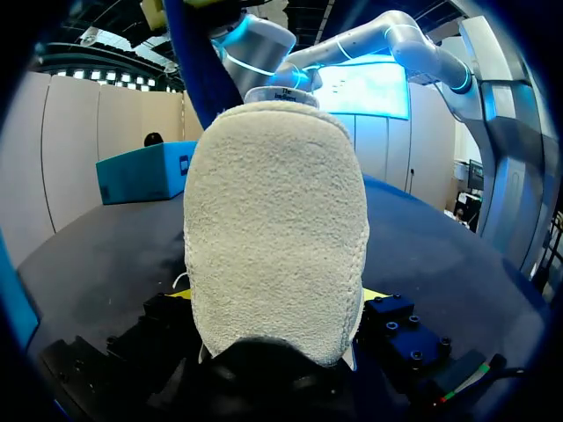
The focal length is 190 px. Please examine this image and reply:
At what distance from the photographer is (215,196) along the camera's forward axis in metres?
0.054

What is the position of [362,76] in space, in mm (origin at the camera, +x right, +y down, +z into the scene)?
(749, -1260, 1209)

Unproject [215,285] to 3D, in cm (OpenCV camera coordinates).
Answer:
(-2.0, 2.2, 5.3)

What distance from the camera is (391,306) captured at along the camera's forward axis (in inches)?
2.43

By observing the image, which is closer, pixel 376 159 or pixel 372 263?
pixel 372 263

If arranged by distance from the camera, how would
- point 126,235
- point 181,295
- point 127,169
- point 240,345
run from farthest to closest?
point 127,169 > point 126,235 > point 181,295 > point 240,345

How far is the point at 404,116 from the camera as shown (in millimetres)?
1185

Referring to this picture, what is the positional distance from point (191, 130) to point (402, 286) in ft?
9.919

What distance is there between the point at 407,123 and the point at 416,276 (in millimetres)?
2552

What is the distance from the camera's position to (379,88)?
118.9 cm

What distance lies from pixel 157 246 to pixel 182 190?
304 millimetres

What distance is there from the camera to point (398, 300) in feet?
0.216

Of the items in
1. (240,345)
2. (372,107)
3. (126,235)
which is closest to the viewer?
(240,345)

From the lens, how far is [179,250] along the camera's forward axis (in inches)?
7.96

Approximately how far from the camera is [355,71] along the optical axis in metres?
1.217

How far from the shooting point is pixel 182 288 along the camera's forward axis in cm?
14.3

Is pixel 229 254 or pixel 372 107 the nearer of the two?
pixel 229 254

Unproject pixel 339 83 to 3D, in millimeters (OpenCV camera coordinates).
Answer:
(552, -1237, 1357)

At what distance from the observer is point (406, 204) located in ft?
1.171

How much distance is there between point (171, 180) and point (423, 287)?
51.8 centimetres

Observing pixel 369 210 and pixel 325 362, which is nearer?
pixel 325 362

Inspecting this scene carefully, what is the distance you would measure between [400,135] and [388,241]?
7.914ft

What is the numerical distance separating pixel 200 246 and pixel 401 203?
1.424ft
